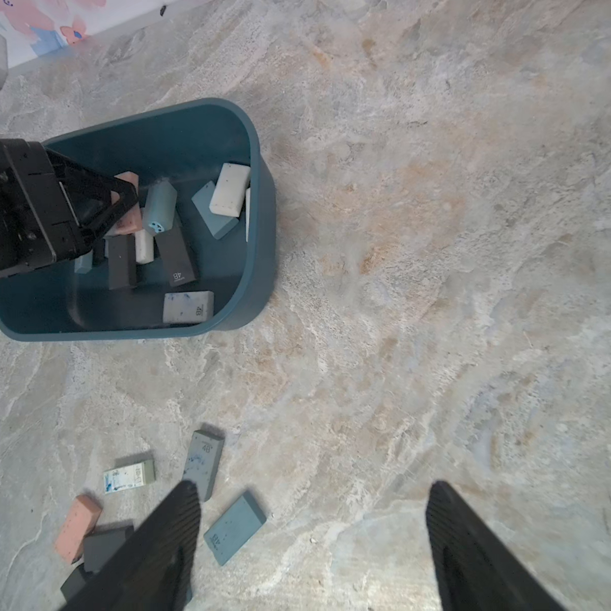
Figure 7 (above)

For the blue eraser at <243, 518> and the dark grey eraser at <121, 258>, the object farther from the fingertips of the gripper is the dark grey eraser.
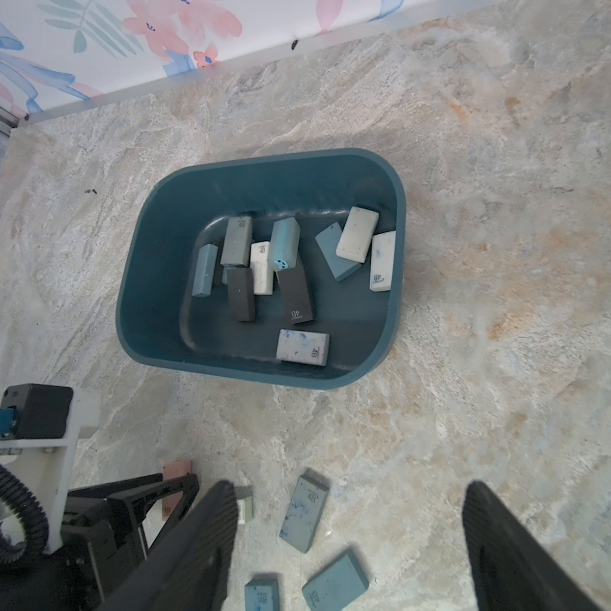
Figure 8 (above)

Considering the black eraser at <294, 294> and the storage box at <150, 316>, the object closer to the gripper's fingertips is the black eraser.
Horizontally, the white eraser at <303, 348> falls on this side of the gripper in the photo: left
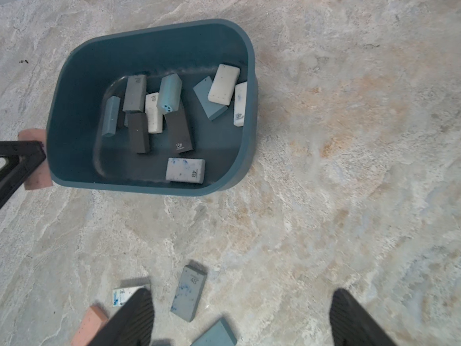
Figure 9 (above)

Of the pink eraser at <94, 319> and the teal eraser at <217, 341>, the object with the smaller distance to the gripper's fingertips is the teal eraser.
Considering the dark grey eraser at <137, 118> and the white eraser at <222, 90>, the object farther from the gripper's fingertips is the dark grey eraser.
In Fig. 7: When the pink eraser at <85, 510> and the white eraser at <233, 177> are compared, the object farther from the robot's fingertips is the pink eraser.
